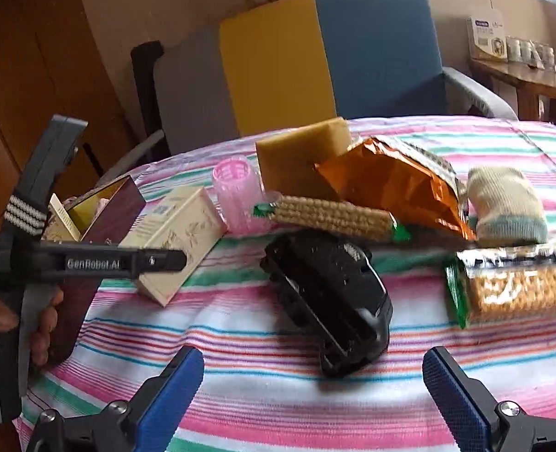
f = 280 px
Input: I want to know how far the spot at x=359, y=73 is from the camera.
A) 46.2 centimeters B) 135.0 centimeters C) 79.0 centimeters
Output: C) 79.0 centimeters
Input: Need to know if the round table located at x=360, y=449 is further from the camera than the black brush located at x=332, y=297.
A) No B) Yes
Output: A) No
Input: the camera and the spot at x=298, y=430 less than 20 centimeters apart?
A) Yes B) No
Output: A) Yes
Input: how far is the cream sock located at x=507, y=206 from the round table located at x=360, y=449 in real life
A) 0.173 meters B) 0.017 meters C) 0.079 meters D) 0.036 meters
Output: A) 0.173 meters
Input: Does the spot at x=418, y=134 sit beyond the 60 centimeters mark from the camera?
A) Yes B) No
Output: B) No
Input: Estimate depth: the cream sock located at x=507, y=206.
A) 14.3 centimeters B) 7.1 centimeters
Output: A) 14.3 centimeters
